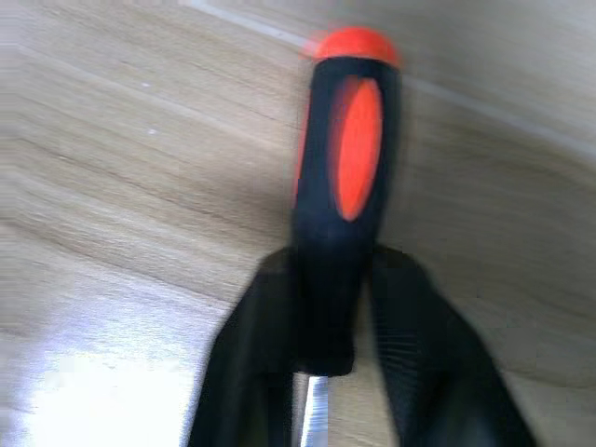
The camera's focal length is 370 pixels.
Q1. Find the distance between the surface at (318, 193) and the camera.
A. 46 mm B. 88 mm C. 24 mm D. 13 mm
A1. B

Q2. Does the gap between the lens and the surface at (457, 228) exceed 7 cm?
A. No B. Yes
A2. B

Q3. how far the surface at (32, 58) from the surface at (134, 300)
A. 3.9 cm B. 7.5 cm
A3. B

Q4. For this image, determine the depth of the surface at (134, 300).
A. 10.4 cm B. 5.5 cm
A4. A

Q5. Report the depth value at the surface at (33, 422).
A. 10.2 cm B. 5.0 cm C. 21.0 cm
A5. A

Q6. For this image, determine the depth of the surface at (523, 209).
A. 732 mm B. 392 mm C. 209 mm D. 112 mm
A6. D

